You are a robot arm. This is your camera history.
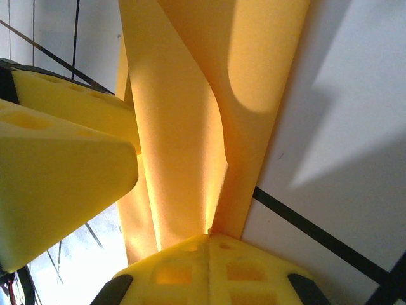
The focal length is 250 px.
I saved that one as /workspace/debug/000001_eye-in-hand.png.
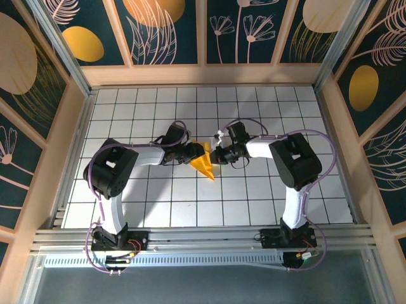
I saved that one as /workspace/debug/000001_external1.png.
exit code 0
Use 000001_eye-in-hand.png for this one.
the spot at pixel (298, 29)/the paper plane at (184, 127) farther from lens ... The paper plane at (184, 127)
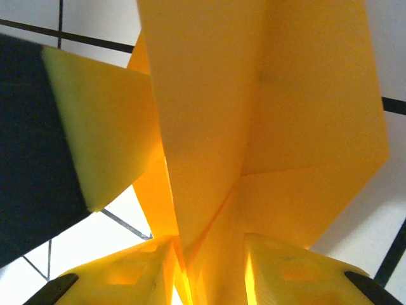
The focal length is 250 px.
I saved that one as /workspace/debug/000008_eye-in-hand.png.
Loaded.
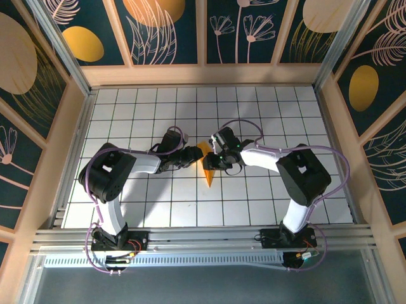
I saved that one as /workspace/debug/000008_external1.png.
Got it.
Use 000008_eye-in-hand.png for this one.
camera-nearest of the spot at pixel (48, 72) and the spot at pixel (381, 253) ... The spot at pixel (48, 72)
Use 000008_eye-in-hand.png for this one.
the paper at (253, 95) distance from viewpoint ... 10 cm
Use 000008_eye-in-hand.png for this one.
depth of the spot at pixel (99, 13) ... 14 cm
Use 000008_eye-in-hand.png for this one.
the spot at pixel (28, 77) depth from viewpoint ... 4 cm
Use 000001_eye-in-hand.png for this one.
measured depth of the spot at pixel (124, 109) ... 11 cm
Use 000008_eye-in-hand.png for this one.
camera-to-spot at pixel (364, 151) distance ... 8 cm
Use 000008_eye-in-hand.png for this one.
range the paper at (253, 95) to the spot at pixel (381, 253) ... 7 cm
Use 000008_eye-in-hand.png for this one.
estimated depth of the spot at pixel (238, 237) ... 11 cm
